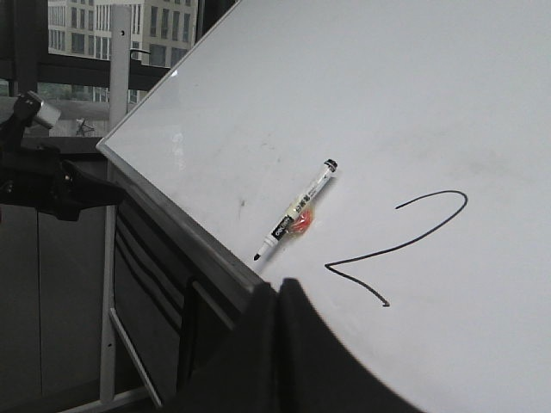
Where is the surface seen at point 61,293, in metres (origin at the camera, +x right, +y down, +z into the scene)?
(-0.572, 0.253, 1.119)

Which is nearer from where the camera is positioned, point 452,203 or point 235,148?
point 452,203

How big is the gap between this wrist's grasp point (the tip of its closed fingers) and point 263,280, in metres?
0.33

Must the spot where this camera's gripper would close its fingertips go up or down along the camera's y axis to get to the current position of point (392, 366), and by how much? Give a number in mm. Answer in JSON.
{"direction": "down", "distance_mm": 96}

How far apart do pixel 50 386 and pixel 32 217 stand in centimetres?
51.7

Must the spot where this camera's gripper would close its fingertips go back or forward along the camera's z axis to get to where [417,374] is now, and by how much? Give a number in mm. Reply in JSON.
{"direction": "forward", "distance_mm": 191}

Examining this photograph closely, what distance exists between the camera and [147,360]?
0.89m

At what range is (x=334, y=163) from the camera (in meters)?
0.46

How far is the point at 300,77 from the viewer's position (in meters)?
0.65

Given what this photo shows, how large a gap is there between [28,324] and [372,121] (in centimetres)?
105.0

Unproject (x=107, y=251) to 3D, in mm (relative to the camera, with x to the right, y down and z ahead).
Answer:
(-441, 139, 1089)

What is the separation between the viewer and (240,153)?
0.61 meters

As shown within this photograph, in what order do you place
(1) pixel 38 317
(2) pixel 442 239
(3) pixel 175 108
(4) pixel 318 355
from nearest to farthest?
(4) pixel 318 355
(2) pixel 442 239
(3) pixel 175 108
(1) pixel 38 317

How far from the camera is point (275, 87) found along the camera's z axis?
26.21 inches

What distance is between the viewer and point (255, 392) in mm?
65

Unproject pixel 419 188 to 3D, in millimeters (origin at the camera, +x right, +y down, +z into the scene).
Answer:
(135, -9, 406)

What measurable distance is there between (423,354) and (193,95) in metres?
0.65

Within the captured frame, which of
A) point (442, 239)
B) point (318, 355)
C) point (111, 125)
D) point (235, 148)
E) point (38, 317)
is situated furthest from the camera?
point (38, 317)

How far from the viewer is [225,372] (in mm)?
72

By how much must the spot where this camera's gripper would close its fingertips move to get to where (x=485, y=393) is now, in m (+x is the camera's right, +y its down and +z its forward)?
(0.135, 0.097, 0.161)

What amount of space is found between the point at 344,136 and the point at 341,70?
0.444ft

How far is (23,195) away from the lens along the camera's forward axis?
44.0 cm

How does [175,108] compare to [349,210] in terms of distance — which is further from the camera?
[175,108]

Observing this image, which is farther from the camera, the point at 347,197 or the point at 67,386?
the point at 67,386

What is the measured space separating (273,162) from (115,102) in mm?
533

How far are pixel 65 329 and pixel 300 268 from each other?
99.3cm

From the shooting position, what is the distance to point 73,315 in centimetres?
115.7
